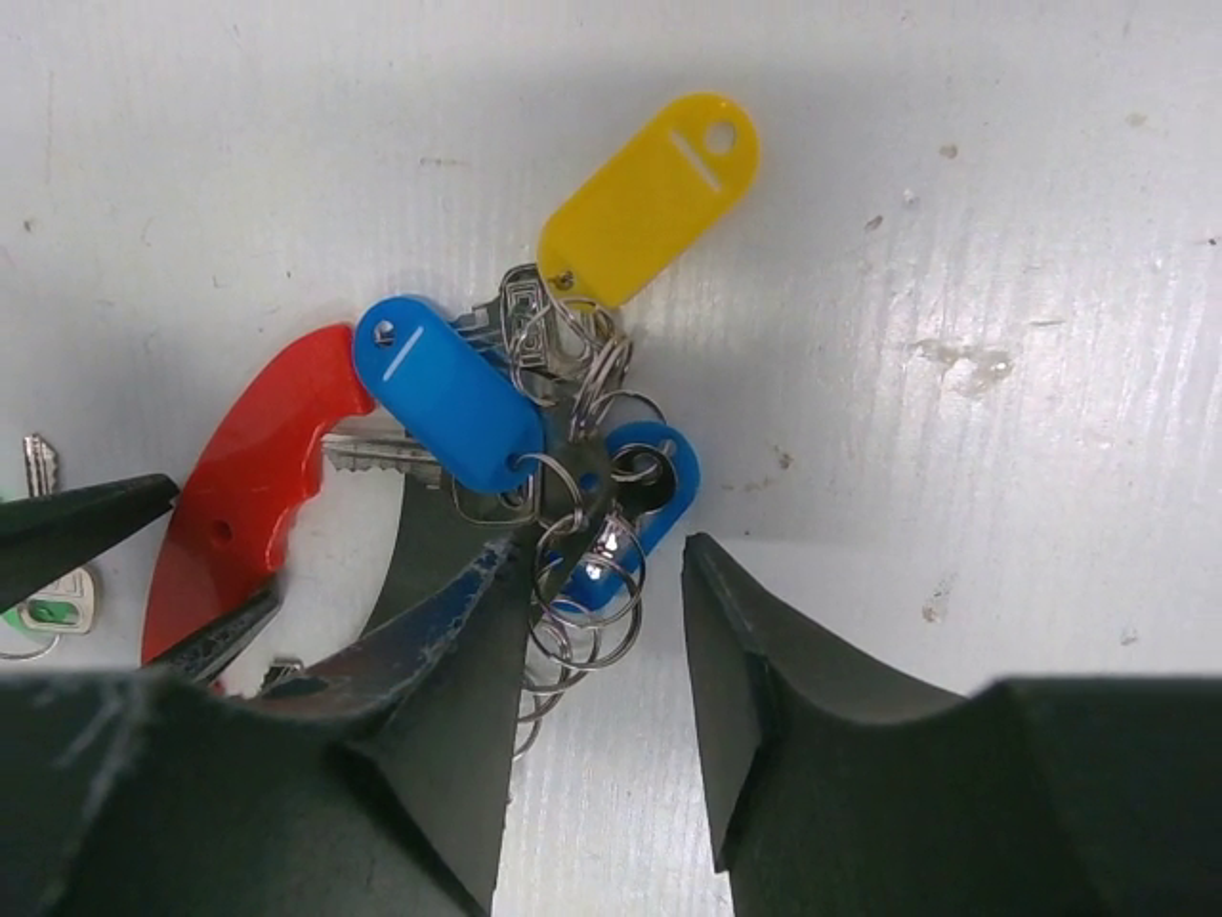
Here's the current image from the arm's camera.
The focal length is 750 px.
the yellow-capped key @ x=680, y=172 measured length:
0.049 meters.
max dimension of the blue key @ x=468, y=415:
0.048 meters.
breadth of the yellow-capped key @ x=680, y=172:
0.021 meters.
3D distance between the yellow-capped key @ x=680, y=172 and the blue key @ x=468, y=415:
0.062 meters.
the yellow-capped key @ x=680, y=172 range from camera:
0.138 meters.
depth reading for the blue key @ x=468, y=415:
0.149 meters.
